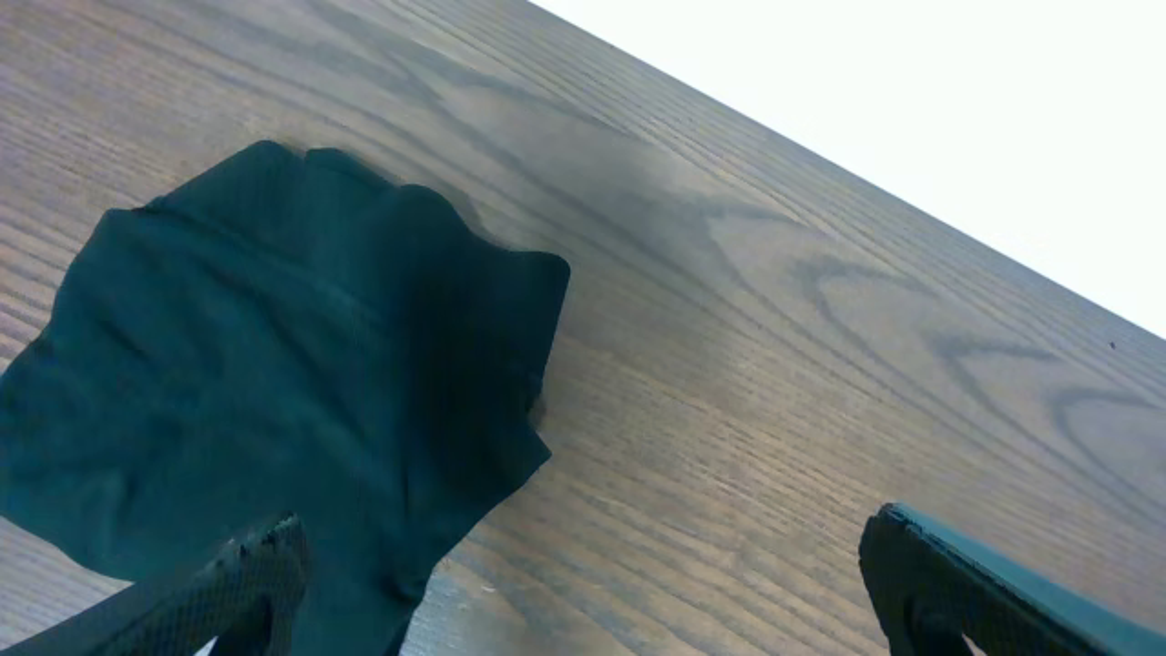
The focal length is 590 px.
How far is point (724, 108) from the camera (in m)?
0.42
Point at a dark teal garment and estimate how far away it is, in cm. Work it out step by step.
Position in the image: (274, 381)
Endpoints: (64, 277), (499, 504)
Size in the image = √((499 − 64)² + (504 − 277)²) = 491 px
True size ≈ 19.8 cm
Distance = focal length × true size / size in the image = 590 × 19.8 / 491 = 23.8 cm
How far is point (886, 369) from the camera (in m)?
0.38
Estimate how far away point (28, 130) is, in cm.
29.0
